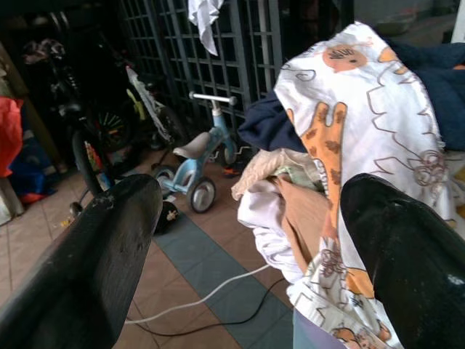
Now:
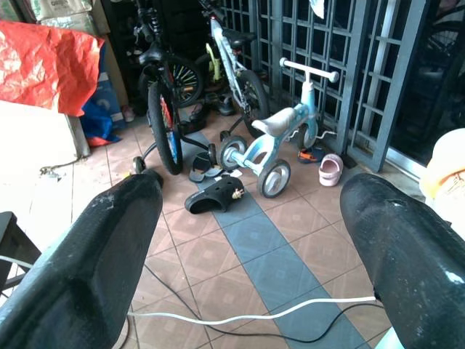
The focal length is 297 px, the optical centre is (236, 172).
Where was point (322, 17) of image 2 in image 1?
[216, 54]
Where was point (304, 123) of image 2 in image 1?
[221, 143]
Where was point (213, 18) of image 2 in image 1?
[127, 67]
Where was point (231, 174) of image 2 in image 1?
[165, 200]
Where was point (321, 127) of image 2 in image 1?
[239, 144]
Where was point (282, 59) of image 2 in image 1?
[191, 92]
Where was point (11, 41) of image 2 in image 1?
out of view
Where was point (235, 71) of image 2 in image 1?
[155, 109]
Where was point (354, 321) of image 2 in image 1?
[279, 295]
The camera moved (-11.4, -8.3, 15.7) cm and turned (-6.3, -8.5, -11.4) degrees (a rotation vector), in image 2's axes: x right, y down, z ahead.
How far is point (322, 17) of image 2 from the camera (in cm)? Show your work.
In image 1: (216, 54)
Lens distortion: small
Corrected for the turn = (216, 54) rotated by (6.3, 8.5, 11.4) degrees = (289, 16)
Parallax in x = 289 - 322 = -33 px
Pixels from centre = 289 - 236 = 53 px
Depth = (focal length * move right - pixels from centre * move ahead) / parallax = (297 * (-11.4) - 53 * 15.7) / (-33) = (-3385.8 - 832.1) / (-33) = -4217.9 / (-33) = 127.8 cm
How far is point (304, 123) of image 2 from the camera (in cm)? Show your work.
In image 1: (221, 143)
Lens distortion: small
Corrected for the turn = (221, 143) rotated by (6.3, 8.5, 11.4) degrees = (275, 111)
Parallax in x = 275 - 304 = -29 px
Pixels from centre = 275 - 236 = 39 px
Depth = (focal length * move right - pixels from centre * move ahead) / parallax = (297 * (-11.4) - 39 * 15.7) / (-29) = (-3385.8 - 612.3) / (-29) = -3998.1 / (-29) = 137.9 cm
